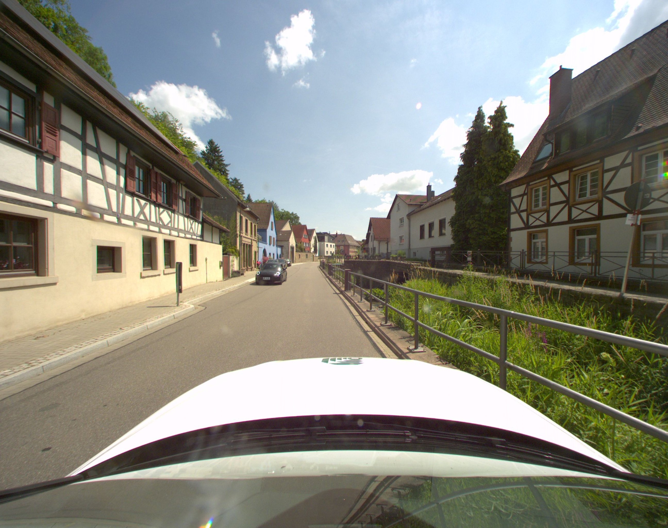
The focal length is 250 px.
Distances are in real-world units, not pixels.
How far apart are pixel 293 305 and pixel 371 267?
12768 millimetres

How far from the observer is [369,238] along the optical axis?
57.7 metres

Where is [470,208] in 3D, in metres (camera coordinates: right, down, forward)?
(10.59, -4.30, 20.07)

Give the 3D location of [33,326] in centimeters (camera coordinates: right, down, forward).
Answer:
(-603, 125, 494)

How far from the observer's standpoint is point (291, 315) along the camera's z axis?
7.33 meters

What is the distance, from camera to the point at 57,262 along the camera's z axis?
546 centimetres

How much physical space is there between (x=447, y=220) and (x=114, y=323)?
25996 mm

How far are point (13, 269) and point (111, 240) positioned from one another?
92.0 inches

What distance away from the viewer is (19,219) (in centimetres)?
484

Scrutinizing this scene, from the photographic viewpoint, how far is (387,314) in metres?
6.16

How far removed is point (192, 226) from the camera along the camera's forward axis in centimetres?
1356

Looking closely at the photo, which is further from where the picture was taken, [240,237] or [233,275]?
[240,237]

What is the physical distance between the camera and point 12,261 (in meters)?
4.89

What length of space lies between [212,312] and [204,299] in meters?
3.13

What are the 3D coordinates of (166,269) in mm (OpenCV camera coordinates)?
(-7285, 270, 10570)

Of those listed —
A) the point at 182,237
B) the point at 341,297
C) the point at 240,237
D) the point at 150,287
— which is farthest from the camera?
the point at 240,237

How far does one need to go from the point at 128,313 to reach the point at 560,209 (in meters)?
18.8

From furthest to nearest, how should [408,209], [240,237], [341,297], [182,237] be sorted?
[408,209], [240,237], [182,237], [341,297]

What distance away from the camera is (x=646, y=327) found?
15.2ft

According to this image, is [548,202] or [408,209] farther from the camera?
[408,209]

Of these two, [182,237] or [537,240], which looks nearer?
[182,237]

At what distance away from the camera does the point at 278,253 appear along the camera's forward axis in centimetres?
5468

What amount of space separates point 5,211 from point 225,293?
8.01 m
